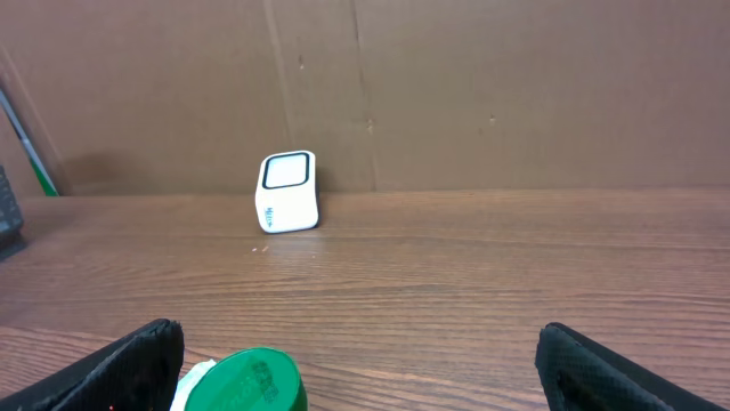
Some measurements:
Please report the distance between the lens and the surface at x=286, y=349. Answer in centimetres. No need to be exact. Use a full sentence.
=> Measured from the camera, the surface at x=286, y=349 is 34 cm away.
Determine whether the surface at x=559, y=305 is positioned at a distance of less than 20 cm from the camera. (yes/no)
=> no
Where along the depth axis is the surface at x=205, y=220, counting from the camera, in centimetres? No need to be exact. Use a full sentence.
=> The distance between the camera and the surface at x=205, y=220 comes out to 64 cm.
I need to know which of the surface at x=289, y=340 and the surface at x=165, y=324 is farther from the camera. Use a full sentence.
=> Comparing the surface at x=289, y=340 with the surface at x=165, y=324, the object at greater depth is the surface at x=289, y=340.
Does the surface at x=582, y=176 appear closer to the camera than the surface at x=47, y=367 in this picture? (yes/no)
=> no
